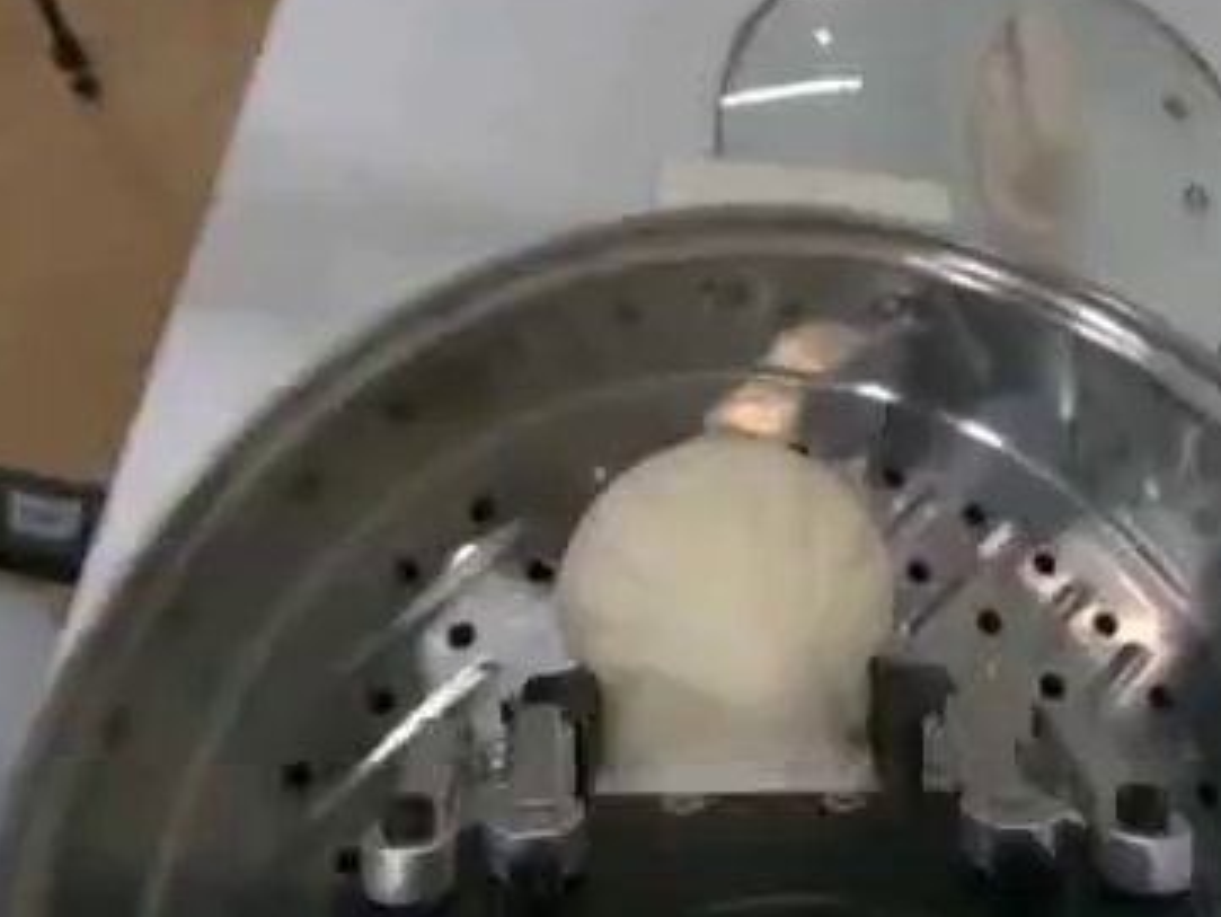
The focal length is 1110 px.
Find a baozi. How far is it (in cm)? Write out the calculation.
Location: (718, 607)
Edge pixels: (559, 622), (889, 592)
Span in pixels = sqrt((889 - 559)**2 + (622 - 592)**2) = 331 px
Actual span ~ 5.9 cm
Depth = focal length * actual span / span in pixels = 1110 * 5.9 / 331 = 19.8 cm
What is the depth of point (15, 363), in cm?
118.6
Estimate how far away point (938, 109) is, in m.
0.56
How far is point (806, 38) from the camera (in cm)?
57.3
